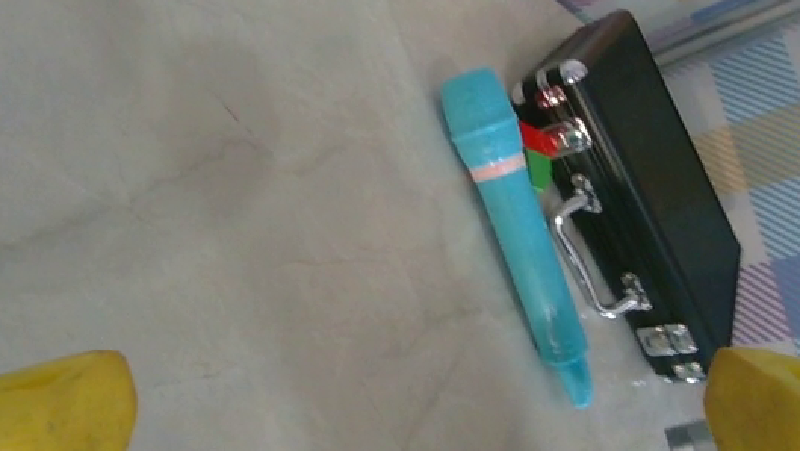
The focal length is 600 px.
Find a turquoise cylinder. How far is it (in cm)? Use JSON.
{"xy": [520, 224], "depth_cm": 38.5}
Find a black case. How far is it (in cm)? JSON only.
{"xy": [649, 203], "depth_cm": 46.8}
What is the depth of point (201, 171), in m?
0.257
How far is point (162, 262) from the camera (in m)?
0.232
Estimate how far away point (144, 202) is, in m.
0.235
